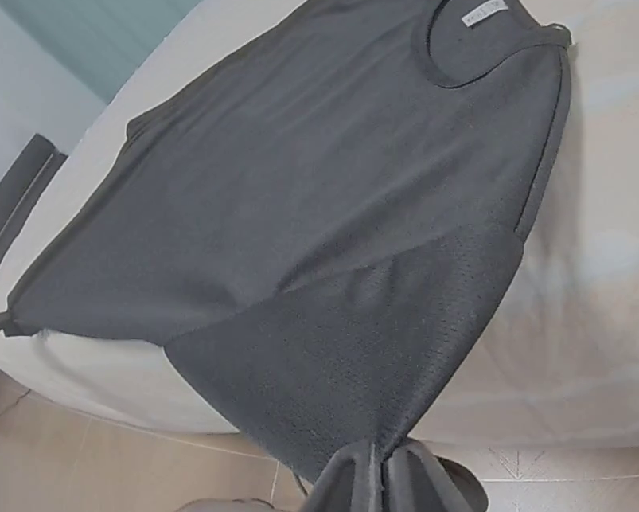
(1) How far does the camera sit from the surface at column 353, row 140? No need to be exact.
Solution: 10 in.
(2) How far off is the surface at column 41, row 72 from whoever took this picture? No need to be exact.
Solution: 88 in.
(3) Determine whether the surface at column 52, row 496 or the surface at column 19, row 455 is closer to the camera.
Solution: The surface at column 52, row 496.
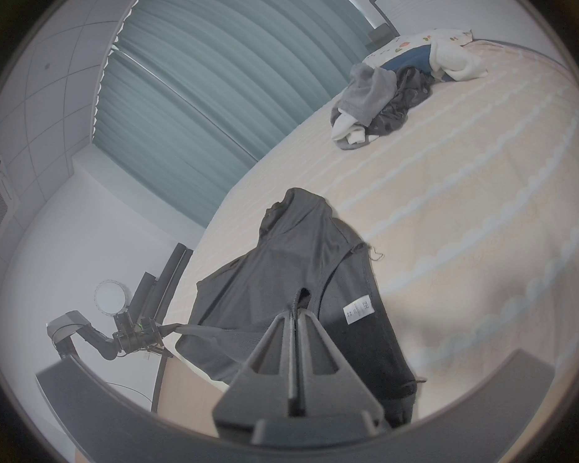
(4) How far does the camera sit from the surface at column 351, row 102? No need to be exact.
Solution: 10 in.
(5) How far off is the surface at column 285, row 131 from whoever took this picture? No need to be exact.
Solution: 57 in.
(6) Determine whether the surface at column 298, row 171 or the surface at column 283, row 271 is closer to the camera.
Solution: The surface at column 283, row 271.
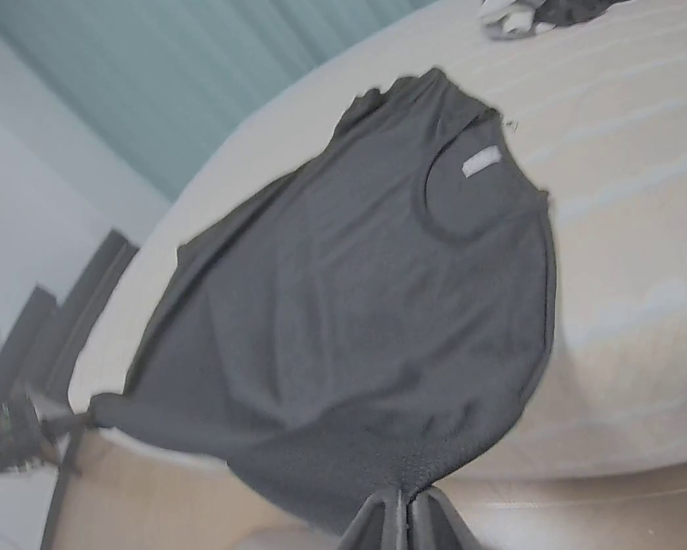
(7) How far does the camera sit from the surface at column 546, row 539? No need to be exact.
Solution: 13 in.
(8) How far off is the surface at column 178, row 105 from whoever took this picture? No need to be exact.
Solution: 82 in.
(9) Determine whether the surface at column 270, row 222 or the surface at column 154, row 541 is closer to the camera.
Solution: The surface at column 270, row 222.
